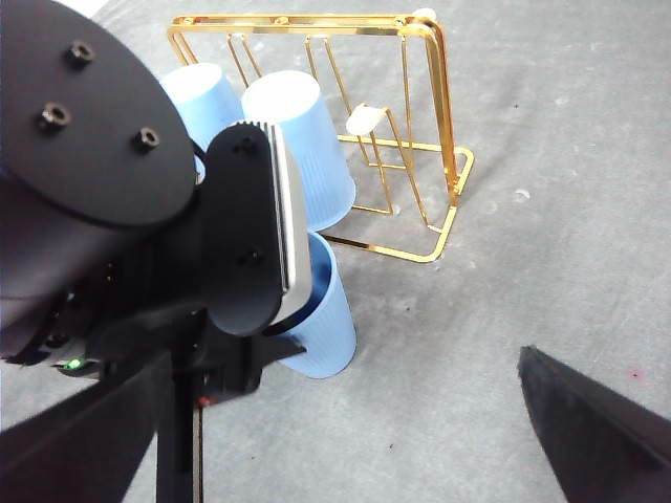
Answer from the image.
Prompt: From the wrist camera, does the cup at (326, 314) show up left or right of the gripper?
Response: Relative to the end effector, the cup at (326, 314) falls on the left.

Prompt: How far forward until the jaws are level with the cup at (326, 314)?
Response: Ignoring sideways offset, the cup at (326, 314) is ahead of the fingertips along the gripper's axis by 14.6cm.

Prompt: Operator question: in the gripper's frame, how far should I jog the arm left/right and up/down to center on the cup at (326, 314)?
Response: In the gripper's own frame, pointing the fingers straight at the cup at (326, 314) calls for a shift of 1.1cm left and 6.7cm down.

